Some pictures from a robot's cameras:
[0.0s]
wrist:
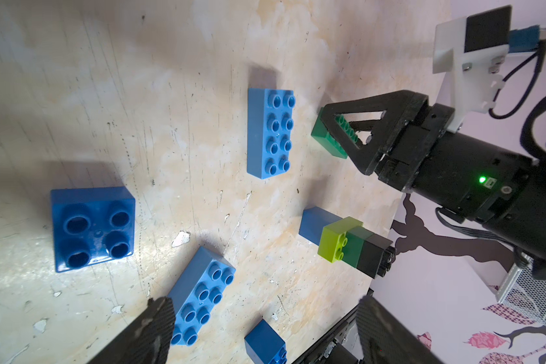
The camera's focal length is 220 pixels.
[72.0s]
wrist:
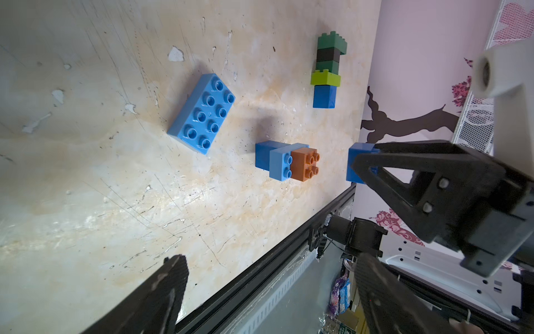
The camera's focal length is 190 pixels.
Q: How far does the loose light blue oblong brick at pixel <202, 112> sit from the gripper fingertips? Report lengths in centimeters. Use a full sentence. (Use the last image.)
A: The loose light blue oblong brick at pixel <202, 112> lies roughly 12.3 cm from the fingertips.
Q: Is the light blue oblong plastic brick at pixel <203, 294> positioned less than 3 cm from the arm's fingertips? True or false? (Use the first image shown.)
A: false
